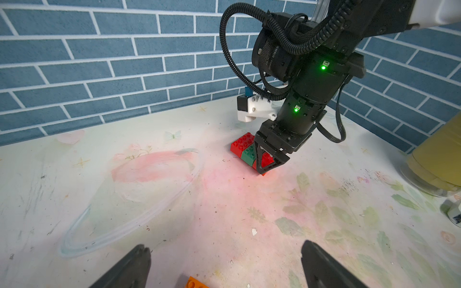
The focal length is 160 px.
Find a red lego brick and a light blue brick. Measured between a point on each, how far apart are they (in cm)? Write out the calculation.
Red lego brick: pixel (245, 140), depth ≈ 37.2 cm
Light blue brick: pixel (32, 22), depth ≈ 27.8 cm
Offset across the image ≈ 41.9 cm
Depth offset = 37.2 - 27.8 = 9.4 cm
Total distance = √(offset across the image² + depth offset²) = √(41.9² + 9.4²) = 42.9 cm
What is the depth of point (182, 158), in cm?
36.2
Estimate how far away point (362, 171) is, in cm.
39.8
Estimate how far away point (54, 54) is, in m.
0.314
